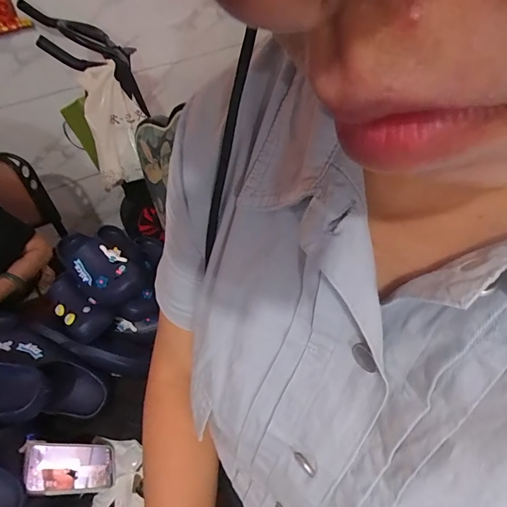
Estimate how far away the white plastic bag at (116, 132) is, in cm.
114.4
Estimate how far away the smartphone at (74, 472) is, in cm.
68.7
